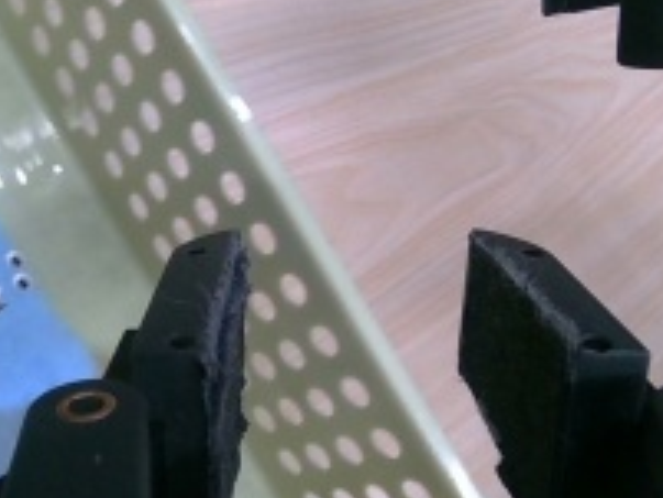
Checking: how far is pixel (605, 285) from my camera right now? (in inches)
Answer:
~14.2 inches
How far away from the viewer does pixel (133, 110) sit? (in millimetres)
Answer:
~196 millimetres
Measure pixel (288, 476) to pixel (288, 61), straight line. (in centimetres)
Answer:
~16.8 centimetres
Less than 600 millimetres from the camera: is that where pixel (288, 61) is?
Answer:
Yep
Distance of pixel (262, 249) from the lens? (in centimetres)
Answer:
~18.3 centimetres
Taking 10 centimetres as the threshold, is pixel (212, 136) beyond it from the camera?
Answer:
Yep
